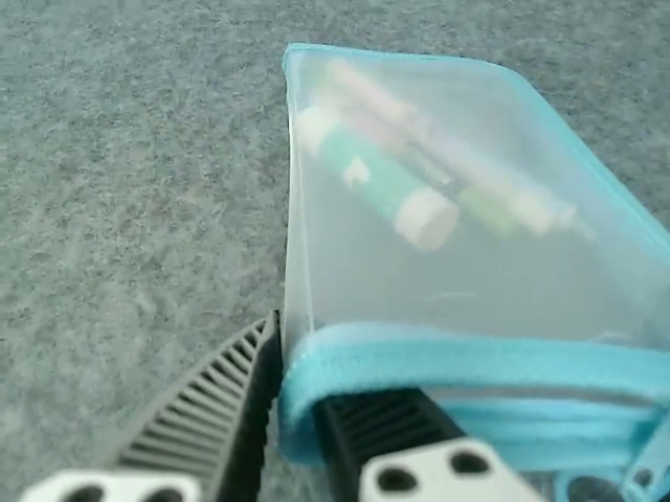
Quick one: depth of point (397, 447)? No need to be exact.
Maybe 8 cm.
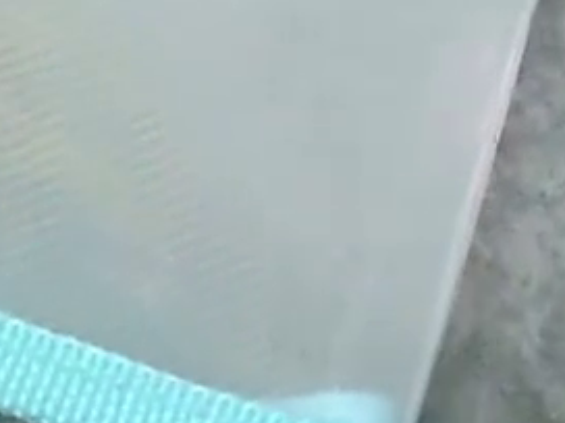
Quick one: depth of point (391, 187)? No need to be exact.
Maybe 15 cm.
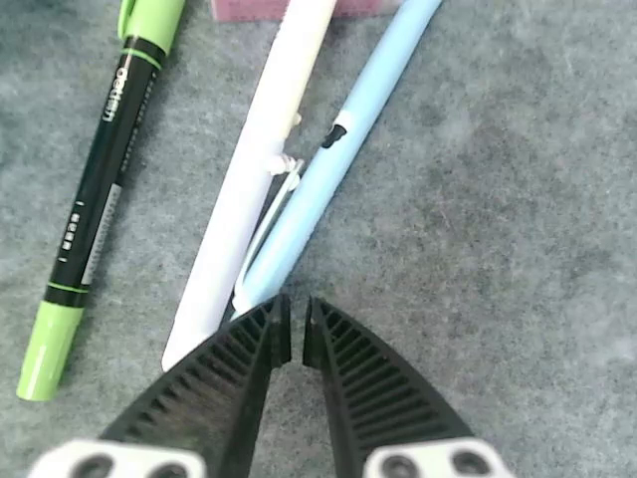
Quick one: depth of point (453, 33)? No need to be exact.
Maybe 15 cm.
